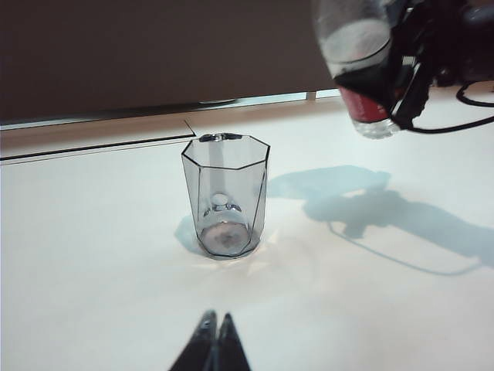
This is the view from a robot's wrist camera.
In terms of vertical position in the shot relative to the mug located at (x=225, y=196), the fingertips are further down.
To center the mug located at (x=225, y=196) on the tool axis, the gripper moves 0.017 metres to the left and 0.075 metres down.
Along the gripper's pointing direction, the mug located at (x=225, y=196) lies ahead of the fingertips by 0.196 metres.
